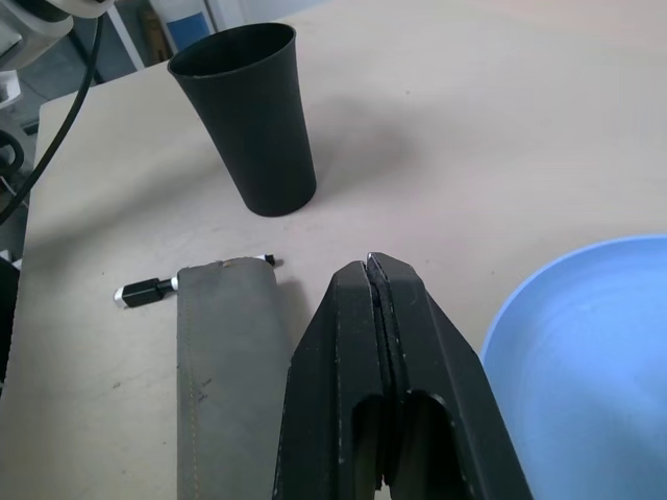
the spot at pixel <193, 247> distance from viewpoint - 0.310 m
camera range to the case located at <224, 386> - 0.183 m
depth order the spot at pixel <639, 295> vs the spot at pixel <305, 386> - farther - the spot at pixel <639, 295>
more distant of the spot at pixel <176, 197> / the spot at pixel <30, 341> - the spot at pixel <176, 197>
